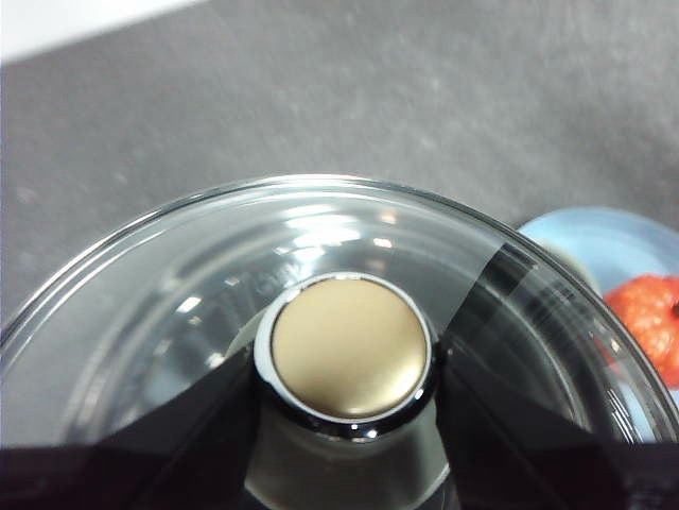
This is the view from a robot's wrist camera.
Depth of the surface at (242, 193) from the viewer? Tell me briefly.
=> Roughly 0.198 m from the viewpoint.
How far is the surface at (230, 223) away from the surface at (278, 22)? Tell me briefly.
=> Estimated: 0.452 m.
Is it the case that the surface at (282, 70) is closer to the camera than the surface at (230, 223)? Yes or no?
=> No
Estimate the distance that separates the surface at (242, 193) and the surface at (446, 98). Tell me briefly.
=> Roughly 0.366 m.
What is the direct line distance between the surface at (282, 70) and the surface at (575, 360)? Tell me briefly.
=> I'd say 0.450 m.
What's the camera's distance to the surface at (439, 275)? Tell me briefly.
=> 0.194 m from the camera.
